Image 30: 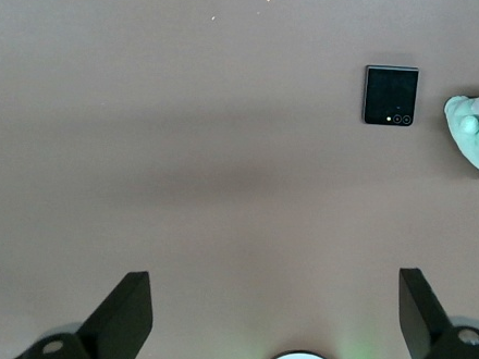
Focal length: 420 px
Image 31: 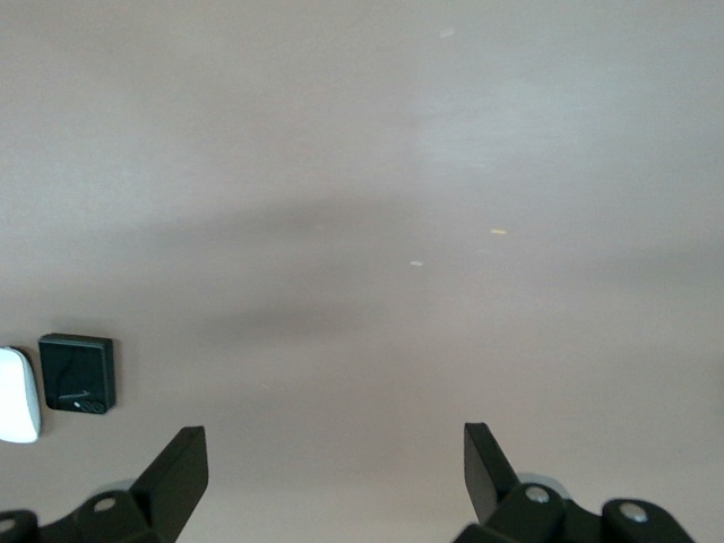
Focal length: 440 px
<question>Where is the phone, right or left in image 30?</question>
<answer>right</answer>
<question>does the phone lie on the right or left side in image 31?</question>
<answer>left</answer>
